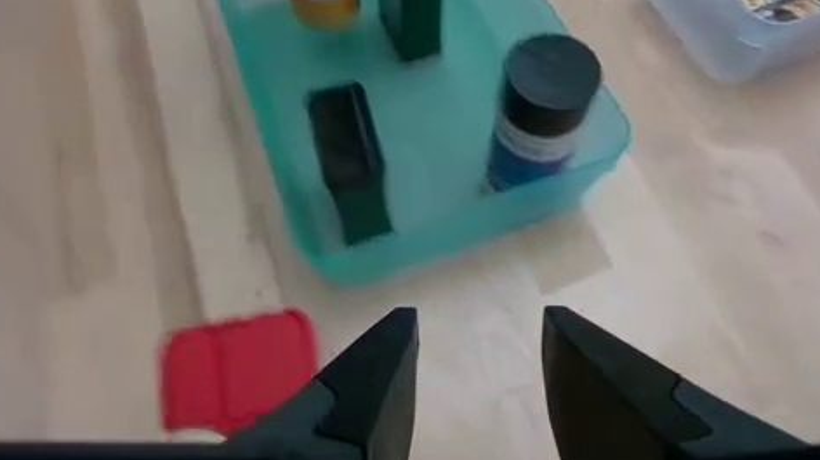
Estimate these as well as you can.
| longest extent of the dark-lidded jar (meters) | 0.072 |
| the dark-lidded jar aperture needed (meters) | 0.039 |
